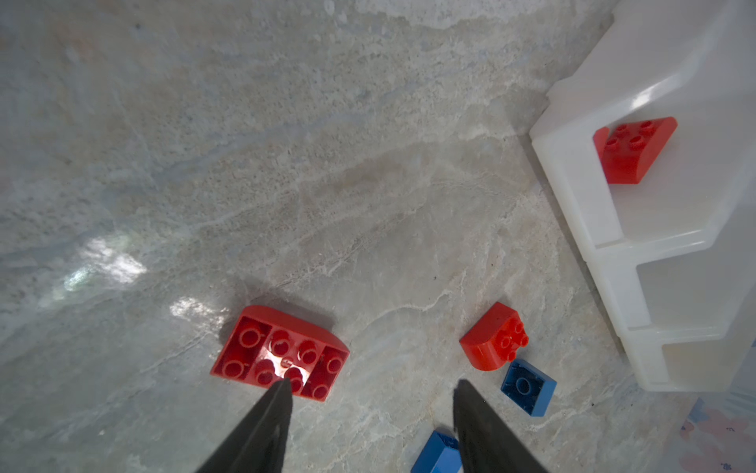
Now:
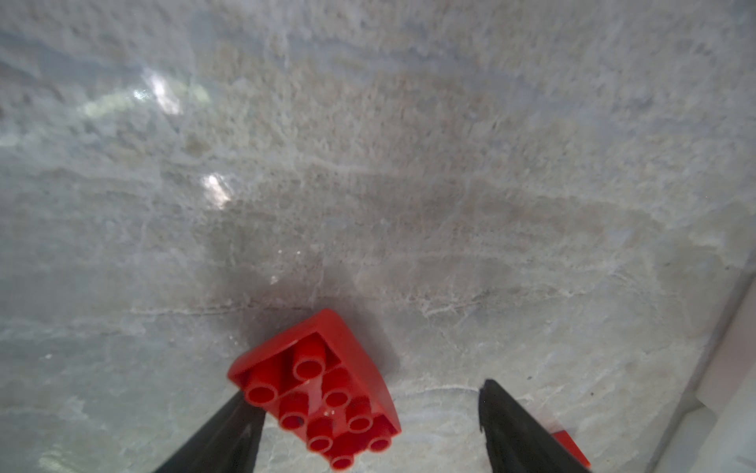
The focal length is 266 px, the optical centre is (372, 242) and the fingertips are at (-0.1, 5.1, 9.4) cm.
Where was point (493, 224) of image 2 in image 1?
[329, 200]
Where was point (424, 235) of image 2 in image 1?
[291, 229]
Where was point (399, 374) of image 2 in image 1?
[340, 323]
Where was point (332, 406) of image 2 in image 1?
[282, 354]
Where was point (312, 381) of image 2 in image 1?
[264, 348]
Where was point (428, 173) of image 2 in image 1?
[269, 195]
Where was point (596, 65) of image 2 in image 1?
[322, 95]
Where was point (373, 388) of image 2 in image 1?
[314, 335]
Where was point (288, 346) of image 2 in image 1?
[233, 333]
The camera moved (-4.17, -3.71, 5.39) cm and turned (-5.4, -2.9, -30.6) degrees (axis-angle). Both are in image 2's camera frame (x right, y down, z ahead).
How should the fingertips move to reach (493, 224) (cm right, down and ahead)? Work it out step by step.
Match in image 1: (329, 200)
Lens distortion: small
Corrected for the turn = (329, 200) rotated by (5.4, 2.9, 30.6) degrees = (376, 162)
Shift in x = 376 - 493 = -117 px
Pixels from centre = 376 - 372 = 4 px
Depth = (focal length * move right - pixels from centre * move ahead) / shift = (266 * (-4.17) - 4 * 5.39) / (-117) = (-1109.22 - 21.56) / (-117) = -1130.78 / (-117) = 9.7 cm
Right of the camera = (x - centre x) * depth / focal length = (493 - 372) * 9.7 / 266 = 4.4 cm
Down from the camera = (y - centre y) * depth / focal length = (224 - 242) * 9.7 / 266 = -0.7 cm
Offset = (right, down, depth) - fingertips = (4.4, -0.7, 9.7) - (-0.1, 5.1, 9.4) = (4.5, -5.8, 0.3) cm
Between the fingers? no
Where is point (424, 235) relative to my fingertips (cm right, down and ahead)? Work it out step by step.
Match in image 1: (291, 229)
Lens distortion: small
Corrected for the turn = (291, 229) rotated by (5.4, 2.9, 30.6) degrees = (328, 169)
Shift in x = 328 - 424 = -96 px
Pixels from centre = 328 - 372 = -44 px
Depth = (focal length * move right - pixels from centre * move ahead) / shift = (266 * (-4.17) - (-44) * 5.39) / (-96) = (-1109.22 - (-237.16)) / (-96) = -872.06 / (-96) = 9.1 cm
Right of the camera = (x - centre x) * depth / focal length = (424 - 372) * 9.1 / 266 = 1.8 cm
Down from the camera = (y - centre y) * depth / focal length = (235 - 242) * 9.1 / 266 = -0.2 cm
Offset = (right, down, depth) - fingertips = (1.8, -0.2, 9.1) - (-0.1, 5.1, 9.4) = (1.9, -5.3, -0.3) cm
Between the fingers? no
